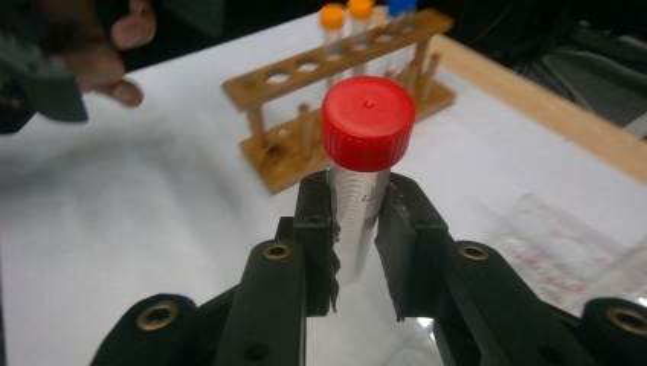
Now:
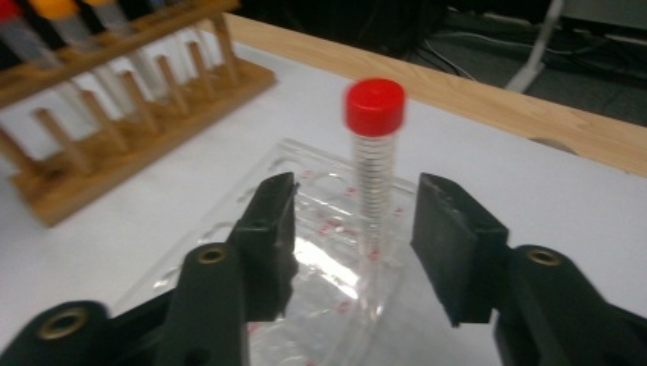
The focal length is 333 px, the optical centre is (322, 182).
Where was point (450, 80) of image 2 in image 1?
[624, 137]
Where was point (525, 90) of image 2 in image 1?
[645, 133]
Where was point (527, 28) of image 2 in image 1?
out of view
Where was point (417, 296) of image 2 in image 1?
hidden
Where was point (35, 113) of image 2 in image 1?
[299, 108]
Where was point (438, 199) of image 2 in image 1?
on the gripper
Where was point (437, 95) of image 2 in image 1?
[608, 151]
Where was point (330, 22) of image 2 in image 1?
[450, 16]
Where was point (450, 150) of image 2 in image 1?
[631, 218]
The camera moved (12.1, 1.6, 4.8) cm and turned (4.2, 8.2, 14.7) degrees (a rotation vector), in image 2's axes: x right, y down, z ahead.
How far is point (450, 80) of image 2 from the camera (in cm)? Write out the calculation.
In image 1: (624, 137)
Lens distortion: small
Without the rotation = (624, 137) rotated by (-4.2, -8.2, -14.7) degrees = (529, 104)
Shift in x = 529 - 450 = 79 px
Pixels from centre = 529 - 322 = 207 px
Depth = (focal length * move right - pixels from centre * move ahead) / shift = (333 * 12.1 - 207 * 4.8) / 79 = (4029.3 - 993.6) / 79 = 3035.7 / 79 = 38.4 cm
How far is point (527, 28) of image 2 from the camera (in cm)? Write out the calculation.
In image 1: out of view, so can't triangulate
Depth by eye: about 174.5 cm
